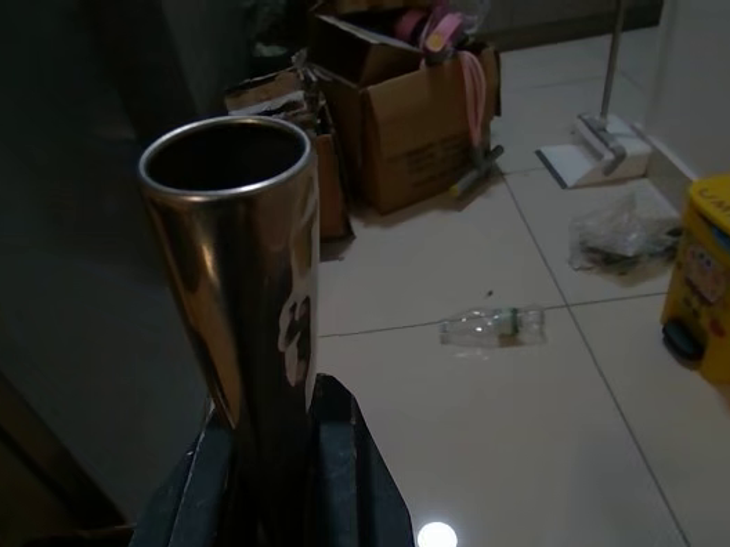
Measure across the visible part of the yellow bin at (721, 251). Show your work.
Physical size ≈ 33.5 cm
Edge pixels: (721, 176), (721, 384)
Apparent size = 384 − 176 = 208 px
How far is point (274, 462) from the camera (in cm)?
7.0
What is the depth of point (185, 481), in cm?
7.3
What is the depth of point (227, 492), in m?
0.07
